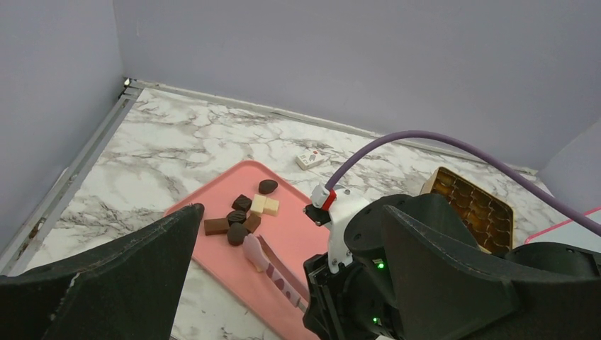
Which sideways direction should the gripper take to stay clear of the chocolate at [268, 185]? Right
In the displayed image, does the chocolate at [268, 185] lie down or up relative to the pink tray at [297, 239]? Up
